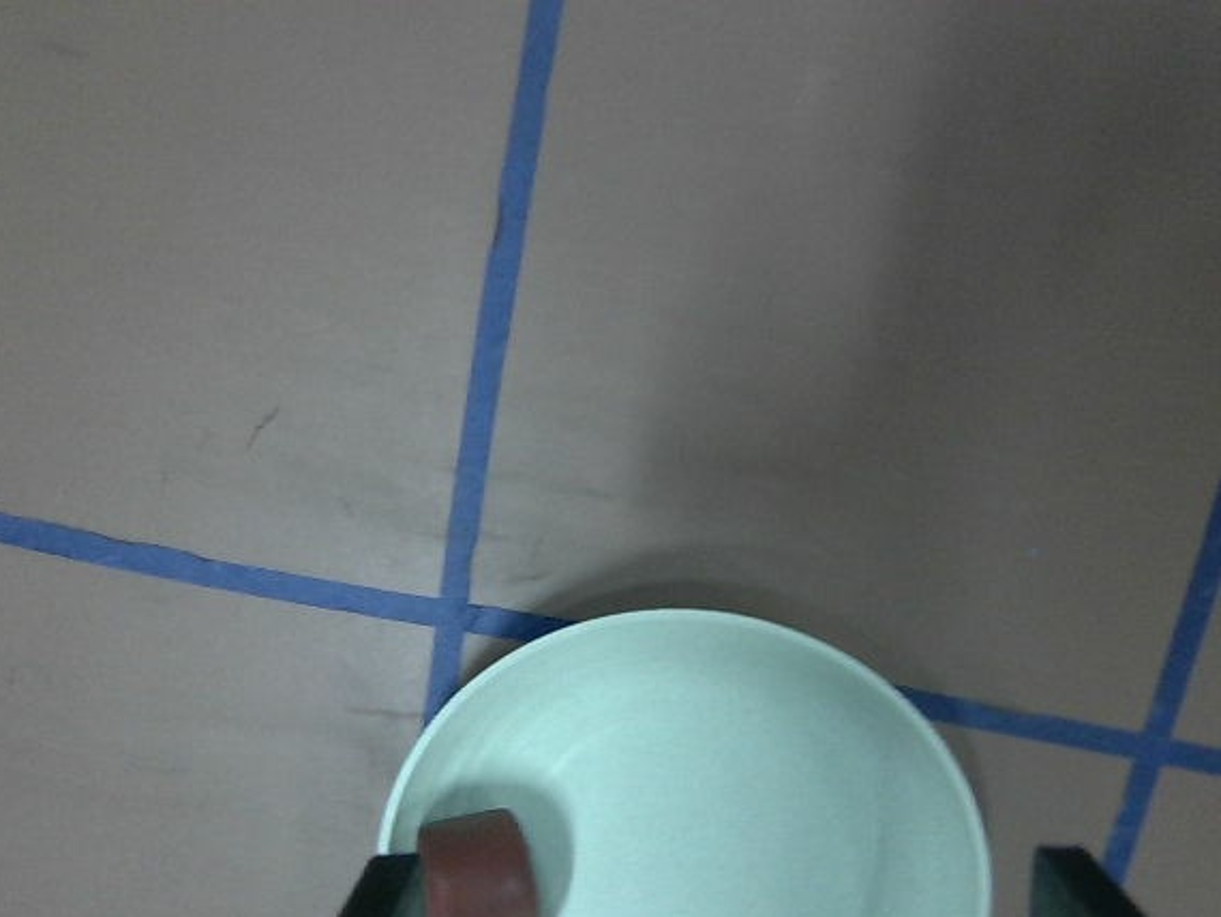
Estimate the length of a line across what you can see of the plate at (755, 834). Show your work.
Physical span ≈ 18.9 cm
Opposite edges: (384, 819), (980, 819)
Span in the image = 980 - 384 = 596 px
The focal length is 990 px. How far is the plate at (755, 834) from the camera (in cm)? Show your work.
Depth = focal length * physical span / span in the image = 990 * 18.9 / 596 = 31.4 cm
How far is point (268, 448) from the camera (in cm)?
32.1
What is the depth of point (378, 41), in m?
0.297
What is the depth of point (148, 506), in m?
0.326
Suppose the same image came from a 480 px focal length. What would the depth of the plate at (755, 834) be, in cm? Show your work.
Depth = focal length * physical span / span in the image = 480 * 18.9 / 596 = 15.2 cm
